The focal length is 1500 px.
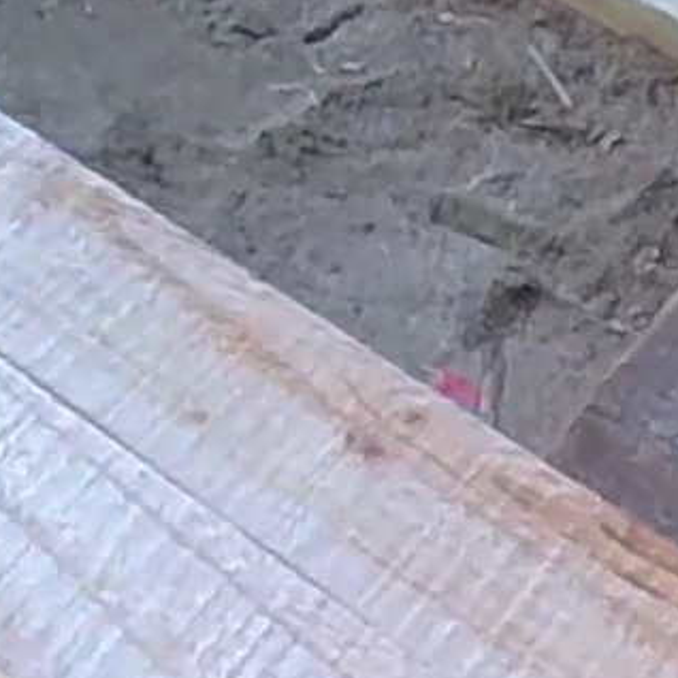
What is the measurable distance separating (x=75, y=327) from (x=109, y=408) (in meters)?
0.028

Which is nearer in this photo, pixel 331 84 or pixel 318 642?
pixel 318 642

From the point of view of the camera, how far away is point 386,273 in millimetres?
710

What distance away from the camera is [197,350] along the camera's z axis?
1.324 feet

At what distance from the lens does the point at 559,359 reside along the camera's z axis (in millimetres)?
677

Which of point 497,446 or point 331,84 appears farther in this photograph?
point 331,84

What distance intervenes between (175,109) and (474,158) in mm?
158

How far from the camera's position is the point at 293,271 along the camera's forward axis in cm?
70.7

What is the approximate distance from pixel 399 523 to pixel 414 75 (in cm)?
42.9

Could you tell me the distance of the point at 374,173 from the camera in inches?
29.34

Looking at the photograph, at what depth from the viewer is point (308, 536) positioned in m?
0.373

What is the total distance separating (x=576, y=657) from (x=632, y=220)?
1.247 ft

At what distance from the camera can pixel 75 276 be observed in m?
0.416

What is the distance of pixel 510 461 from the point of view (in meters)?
0.385

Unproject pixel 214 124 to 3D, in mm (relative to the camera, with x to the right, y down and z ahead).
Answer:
(-65, -110, 771)

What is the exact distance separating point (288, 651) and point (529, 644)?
0.182 feet

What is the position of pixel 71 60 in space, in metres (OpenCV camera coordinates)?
(-0.145, -0.150, 0.804)

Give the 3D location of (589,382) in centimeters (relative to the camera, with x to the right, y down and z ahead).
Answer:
(11.0, 1.9, 67.1)

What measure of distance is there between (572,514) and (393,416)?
0.169ft

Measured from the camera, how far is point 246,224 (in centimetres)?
72.3
